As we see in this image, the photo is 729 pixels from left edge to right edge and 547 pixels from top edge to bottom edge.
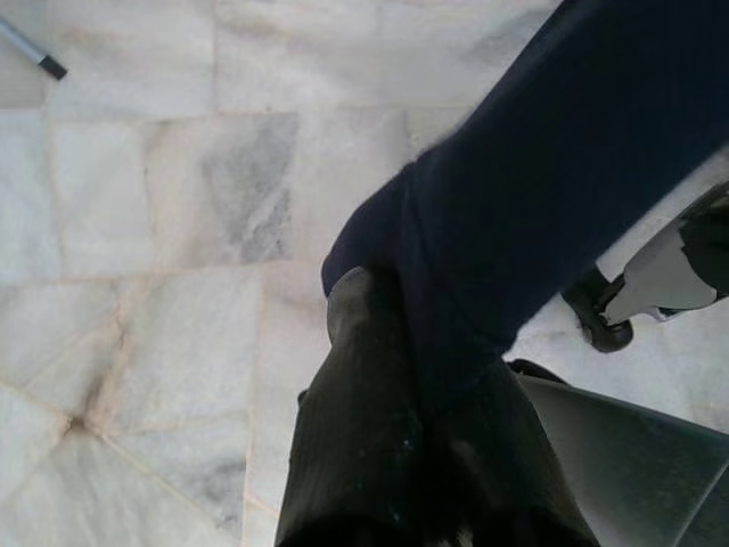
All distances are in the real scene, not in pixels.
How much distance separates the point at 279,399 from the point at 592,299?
49.2cm

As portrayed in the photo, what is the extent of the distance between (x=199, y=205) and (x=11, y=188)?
0.298m

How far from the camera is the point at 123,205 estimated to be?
2.350 ft

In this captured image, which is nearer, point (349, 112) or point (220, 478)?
point (220, 478)

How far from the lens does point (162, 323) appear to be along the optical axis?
69.8 centimetres

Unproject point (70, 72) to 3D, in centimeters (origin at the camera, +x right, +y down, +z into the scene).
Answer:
(-49.2, -33.7, 74.5)

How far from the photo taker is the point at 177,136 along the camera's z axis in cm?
73.3

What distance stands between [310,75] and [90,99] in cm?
36.2

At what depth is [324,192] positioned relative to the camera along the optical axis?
733 millimetres

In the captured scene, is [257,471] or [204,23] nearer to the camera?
[257,471]

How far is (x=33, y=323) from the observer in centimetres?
69.0

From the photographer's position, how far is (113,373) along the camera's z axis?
2.254 feet

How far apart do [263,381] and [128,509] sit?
0.271 metres

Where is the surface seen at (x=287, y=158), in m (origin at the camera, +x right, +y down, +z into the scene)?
(-0.128, -0.189, 0.737)

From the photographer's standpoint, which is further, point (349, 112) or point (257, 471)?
point (349, 112)

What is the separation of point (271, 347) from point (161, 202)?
29.0 cm

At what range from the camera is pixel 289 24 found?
0.768 m

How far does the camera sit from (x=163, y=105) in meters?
0.740

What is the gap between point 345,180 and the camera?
2.418 ft

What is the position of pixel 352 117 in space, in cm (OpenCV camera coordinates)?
(-2.4, -26.1, 75.1)

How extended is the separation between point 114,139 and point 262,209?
268mm
